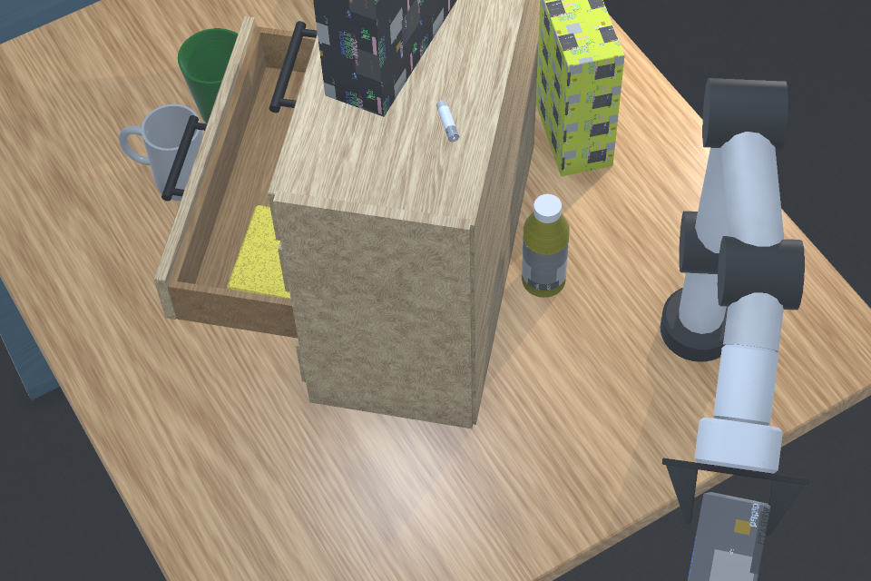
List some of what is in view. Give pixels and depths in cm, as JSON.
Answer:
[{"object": "bottle", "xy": [545, 248], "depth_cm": 183.4}, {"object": "battery", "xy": [447, 121], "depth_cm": 156.4}]

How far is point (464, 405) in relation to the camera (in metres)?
1.786

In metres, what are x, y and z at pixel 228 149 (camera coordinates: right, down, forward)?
(-0.232, -0.158, 1.864)

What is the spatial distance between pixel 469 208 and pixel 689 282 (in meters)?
0.363

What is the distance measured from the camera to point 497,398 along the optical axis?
1848mm

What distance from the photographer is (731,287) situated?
59.26 inches

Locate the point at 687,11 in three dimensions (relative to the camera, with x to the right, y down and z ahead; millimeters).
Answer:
(514, -569, 3394)

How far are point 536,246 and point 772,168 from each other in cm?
37.5

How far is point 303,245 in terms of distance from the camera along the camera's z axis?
1584mm

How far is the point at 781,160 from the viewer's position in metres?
3.182

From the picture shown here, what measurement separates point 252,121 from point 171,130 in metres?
0.121

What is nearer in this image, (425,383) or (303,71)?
(425,383)

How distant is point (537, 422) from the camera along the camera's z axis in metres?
1.830

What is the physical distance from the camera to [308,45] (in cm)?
192.9

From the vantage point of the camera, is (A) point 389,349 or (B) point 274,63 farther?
(B) point 274,63

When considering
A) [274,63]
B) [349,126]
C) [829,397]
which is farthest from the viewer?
[274,63]

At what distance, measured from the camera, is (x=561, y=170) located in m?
2.002

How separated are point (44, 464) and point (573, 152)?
130.7cm
